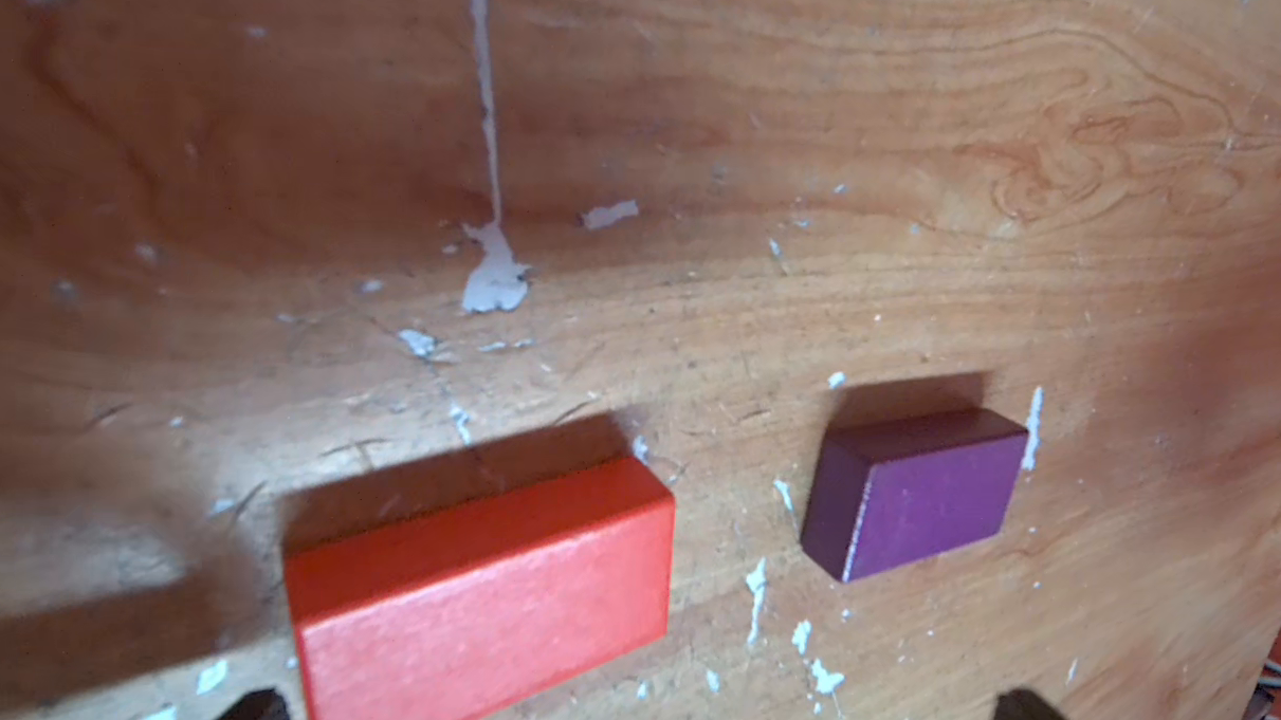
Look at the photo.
(1) 6.8 centimetres: is the red block wider than that? Reply YES or NO.
Solution: NO
(2) Compute the real length of the red block. A rough figure will do. Say it as you would aloud.
Solution: six centimetres
(3) What is the distance between the camera and the red block? A rough figure will do. Say it as you would aloud.
Solution: eleven centimetres
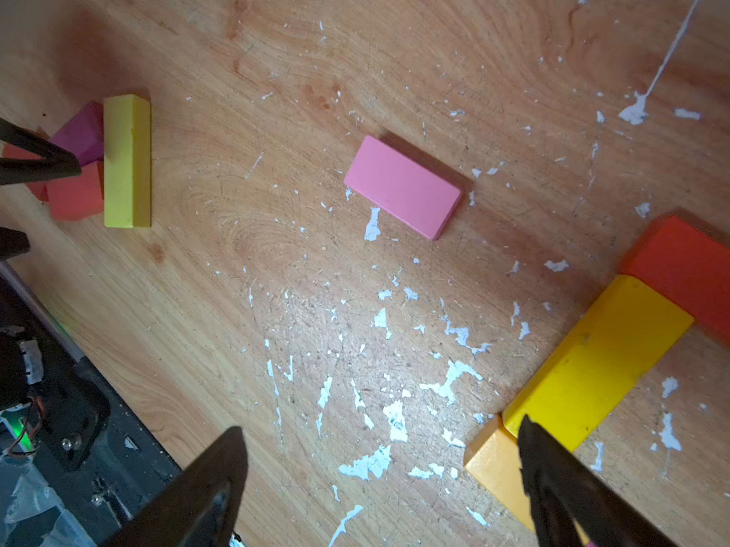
(4) Compute the real length of the pink block. A rough figure will do. Say it as you would aloud.
Solution: six centimetres
(5) What is the distance between the camera and the pink block? A rough figure will do. Say it as you would aloud.
Solution: sixteen centimetres
